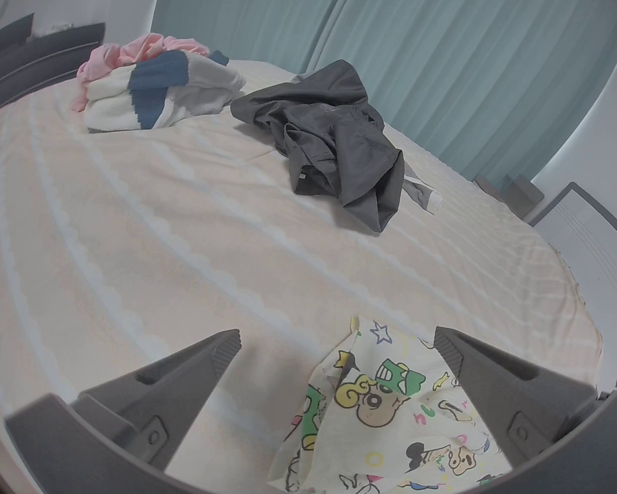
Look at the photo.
(1) Please determine how far apart the surface at (458,124) and the surface at (364,335) are. Answer in inches.
Solution: 57.1 inches.
(2) Give an estimate of the distance between the surface at (382,330) and the surface at (289,375). Answer in inches.
Solution: 3.6 inches.
(3) The surface at (487,88) vs the surface at (364,335), which is nearer the lens?
Solution: The surface at (364,335).
